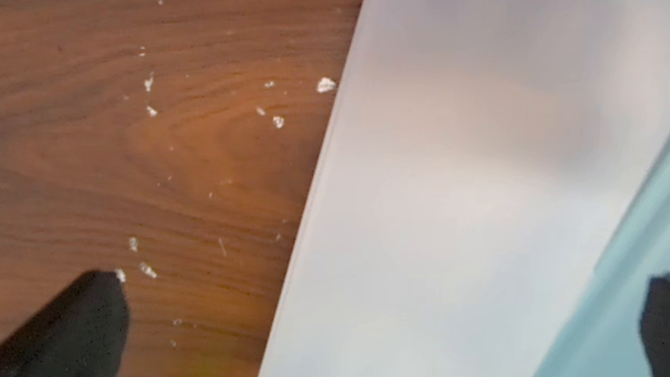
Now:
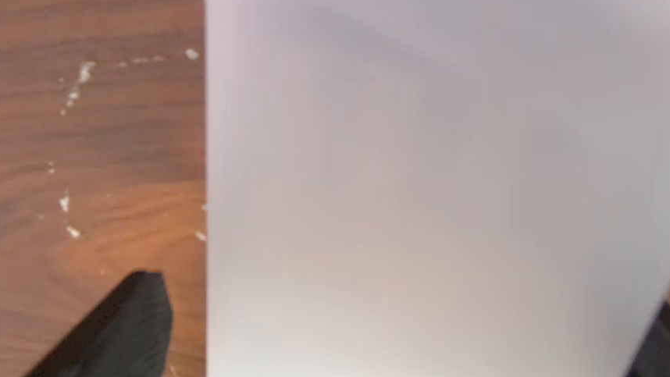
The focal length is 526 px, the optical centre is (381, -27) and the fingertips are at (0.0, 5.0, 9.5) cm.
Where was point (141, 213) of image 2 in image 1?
[213, 91]
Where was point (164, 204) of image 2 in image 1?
[233, 82]
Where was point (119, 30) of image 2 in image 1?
out of view
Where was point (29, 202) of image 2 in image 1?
[117, 84]
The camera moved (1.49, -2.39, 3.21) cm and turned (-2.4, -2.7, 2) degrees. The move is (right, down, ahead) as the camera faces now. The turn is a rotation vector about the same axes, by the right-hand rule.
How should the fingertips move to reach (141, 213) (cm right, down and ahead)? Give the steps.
Match in image 1: (213, 91)
Lens distortion: small
Corrected for the turn = (213, 91) rotated by (2.4, 2.7, -2) degrees = (245, 72)
Shift in y = 72 - 213 = -141 px
Pixels from centre = 72 - (-27) = 99 px
Depth = (focal length * move down - pixels from centre * move ahead) / shift = (526 * (-2.39) - 99 * 3.21) / (-141) = (-1257.14 - 317.79) / (-141) = -1574.93 / (-141) = 11.2 cm
Right of the camera: about -5.1 cm
Down from the camera: about 4.8 cm
Offset = (right, down, depth) - fingertips = (-5.1, 4.8, 11.2) - (0.0, 5.0, 9.5) = (-5.1, -0.2, 1.7) cm
Between the fingers? no
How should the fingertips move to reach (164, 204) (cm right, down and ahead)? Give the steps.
Match in image 1: (233, 82)
Lens distortion: small
Corrected for the turn = (233, 82) rotated by (2.4, 2.7, -2) degrees = (264, 63)
Shift in y = 63 - 204 = -141 px
Pixels from centre = 63 - (-27) = 90 px
Depth = (focal length * move down - pixels from centre * move ahead) / shift = (526 * (-2.39) - 90 * 3.21) / (-141) = (-1257.14 - 288.9) / (-141) = -1546.04 / (-141) = 11.0 cm
Right of the camera: about -4.5 cm
Down from the camera: about 4.5 cm
Offset = (right, down, depth) - fingertips = (-4.5, 4.5, 11.0) - (0.0, 5.0, 9.5) = (-4.5, -0.5, 1.5) cm
Between the fingers? no
